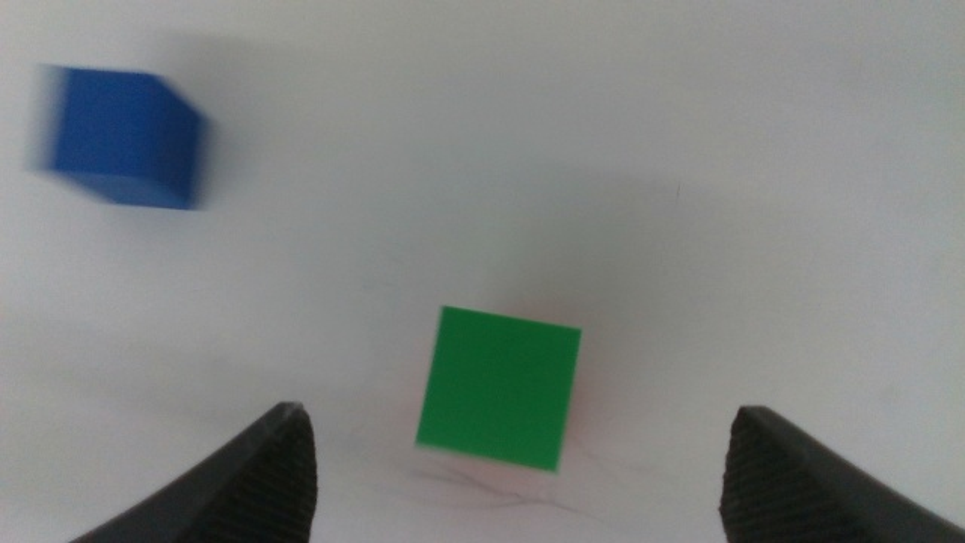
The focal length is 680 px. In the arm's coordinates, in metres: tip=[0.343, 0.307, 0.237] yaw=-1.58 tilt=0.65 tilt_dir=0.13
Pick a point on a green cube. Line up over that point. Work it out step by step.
Green cube: pixel (498, 388)
Going straight down, the gripper lands at: (538, 462)
Offset right in the picture ≈ -0.014 m
Offset up in the picture ≈ 0.025 m
Picture right, in the arm's axes = (cos(yaw), sin(yaw)) = (cos(-1.58), sin(-1.58)) = (-0.009, -1.000)
Picture up, in the arm's axes = (-sin(yaw), cos(yaw)) = (1.000, -0.009)
Move = offset right × picture right + offset up × picture up = -0.014 × (-0.009, -1.000) + 0.025 × (1.000, -0.009) = (0.025, 0.014) m
Target = tip + move = (0.343, 0.307) + (0.025, 0.014) = (0.368, 0.321) m
Distance to move = √(0.025² + 0.014²) = 0.029 m
Lined up before moving (within 0.02 m)? 0.029 ≥ 0.02, so no
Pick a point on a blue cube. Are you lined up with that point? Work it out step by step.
Blue cube: pixel (124, 139)
Going straight down, the gripper lands at: (538, 462)
Offset right in the picture ≈ -0.190 m
Offset up in the picture ≈ 0.142 m
Picture right, in the arm's axes = (cos(yaw), sin(yaw)) = (cos(-1.58), sin(-1.58)) = (-0.009, -1.000)
Picture up, in the arm's axes = (-sin(yaw), cos(yaw)) = (1.000, -0.009)
Move = offset right × picture right + offset up × picture up = -0.190 × (-0.009, -1.000) + 0.142 × (1.000, -0.009) = (0.144, 0.189) m
Target = tip + move = (0.343, 0.307) + (0.144, 0.189) = (0.487, 0.496) m
Distance to move = √(0.144² + 0.189²) = 0.238 m
Lined up (within 0.02 m)? 0.238 ≥ 0.02, so no
